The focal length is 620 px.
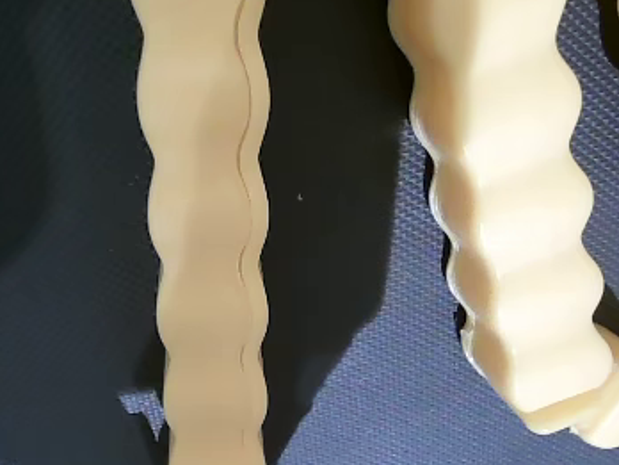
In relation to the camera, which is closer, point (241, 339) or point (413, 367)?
point (241, 339)

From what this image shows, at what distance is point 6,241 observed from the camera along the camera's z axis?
0.203ft

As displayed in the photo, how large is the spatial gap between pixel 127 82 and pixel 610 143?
0.184ft

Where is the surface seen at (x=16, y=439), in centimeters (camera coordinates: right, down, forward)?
(-3.6, 2.5, 6.9)

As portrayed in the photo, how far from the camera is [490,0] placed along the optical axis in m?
0.059

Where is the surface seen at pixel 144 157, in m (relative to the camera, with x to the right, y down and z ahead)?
(-0.017, -0.008, 0.066)

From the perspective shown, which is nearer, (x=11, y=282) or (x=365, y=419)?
(x=11, y=282)

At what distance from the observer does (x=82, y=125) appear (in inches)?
2.44

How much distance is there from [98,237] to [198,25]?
0.024 m

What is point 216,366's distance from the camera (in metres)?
0.066

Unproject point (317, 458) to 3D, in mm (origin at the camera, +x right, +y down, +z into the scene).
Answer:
(2, 32, 86)

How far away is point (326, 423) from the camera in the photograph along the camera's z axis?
8.5 cm

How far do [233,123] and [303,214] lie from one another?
0.017 metres

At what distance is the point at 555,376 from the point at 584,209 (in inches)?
0.80

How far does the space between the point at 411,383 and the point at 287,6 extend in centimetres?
5.1

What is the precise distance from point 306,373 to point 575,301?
3.0 cm

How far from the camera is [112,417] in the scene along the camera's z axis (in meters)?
0.074

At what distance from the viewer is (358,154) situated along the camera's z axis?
0.246 ft

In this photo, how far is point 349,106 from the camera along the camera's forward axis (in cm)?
7.3

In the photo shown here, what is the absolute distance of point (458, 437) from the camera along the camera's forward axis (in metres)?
0.095
